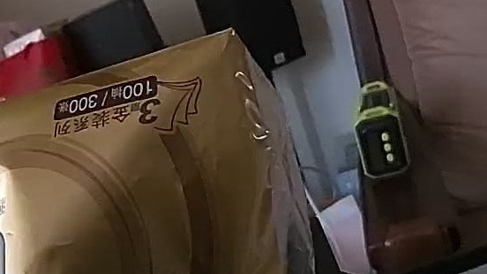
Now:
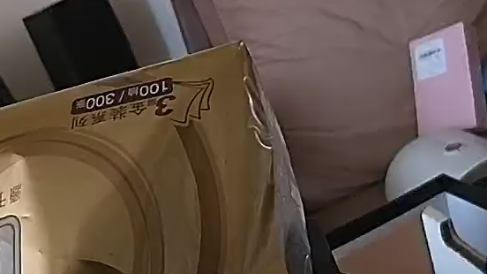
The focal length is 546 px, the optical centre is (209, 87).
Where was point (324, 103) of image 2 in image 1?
out of view
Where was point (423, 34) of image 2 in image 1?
out of view
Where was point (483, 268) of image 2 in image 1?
out of view
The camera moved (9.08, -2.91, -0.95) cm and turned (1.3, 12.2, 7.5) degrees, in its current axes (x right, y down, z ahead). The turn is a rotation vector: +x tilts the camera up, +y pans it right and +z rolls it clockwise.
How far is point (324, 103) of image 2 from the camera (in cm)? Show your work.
Match in image 1: out of view, so can't triangulate
Depth by eye ≈ 89.7 cm
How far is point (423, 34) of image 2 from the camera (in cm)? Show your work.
Match in image 1: out of view, so can't triangulate
Depth by eye ≈ 89.4 cm
